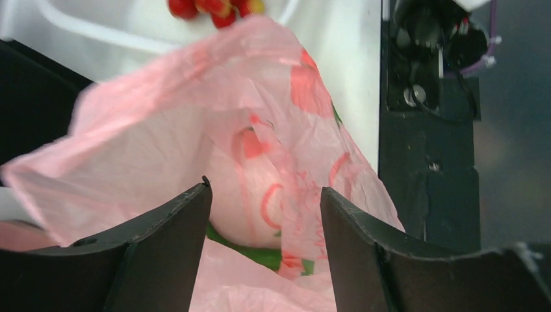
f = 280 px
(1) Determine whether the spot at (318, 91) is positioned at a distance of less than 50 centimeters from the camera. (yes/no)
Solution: Yes
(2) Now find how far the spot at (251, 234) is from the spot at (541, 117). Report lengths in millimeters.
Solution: 440 millimeters
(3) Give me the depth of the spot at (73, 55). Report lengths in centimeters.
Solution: 49.9 centimeters
